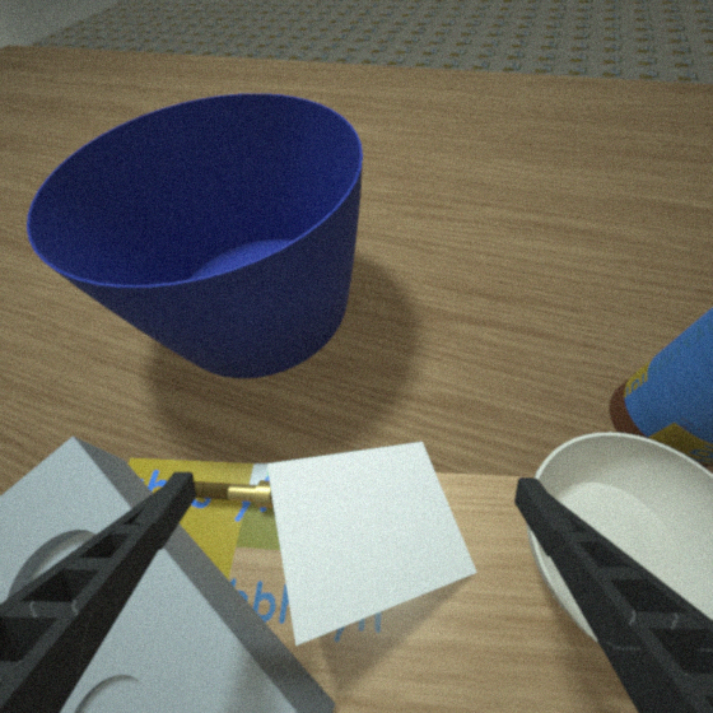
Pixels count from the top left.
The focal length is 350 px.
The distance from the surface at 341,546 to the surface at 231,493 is 6.4 centimeters.
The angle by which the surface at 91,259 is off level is 81 degrees.
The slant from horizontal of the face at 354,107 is 0 degrees.
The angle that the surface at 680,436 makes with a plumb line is 0 degrees.
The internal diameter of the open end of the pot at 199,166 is 15.4 centimeters.
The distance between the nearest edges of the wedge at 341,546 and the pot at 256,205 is 6.0 centimeters.
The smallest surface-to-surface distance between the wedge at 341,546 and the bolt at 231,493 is 0.5 centimeters.
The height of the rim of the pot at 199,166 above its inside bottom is 9.4 centimeters.
